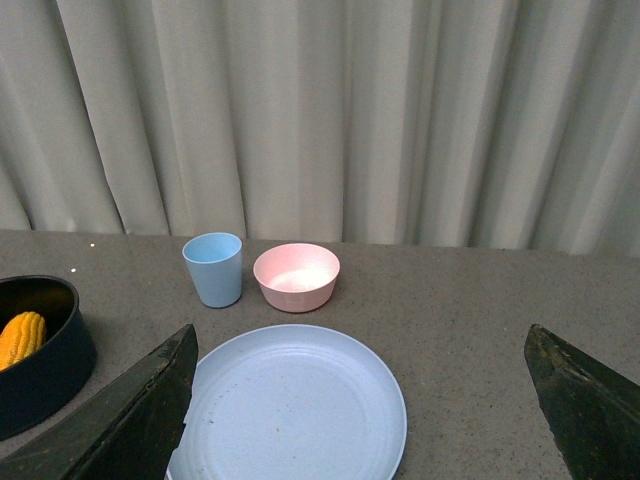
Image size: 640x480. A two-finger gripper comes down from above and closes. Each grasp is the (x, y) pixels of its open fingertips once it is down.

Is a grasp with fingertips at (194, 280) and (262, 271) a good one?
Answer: No

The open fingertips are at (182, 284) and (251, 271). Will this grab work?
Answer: Yes

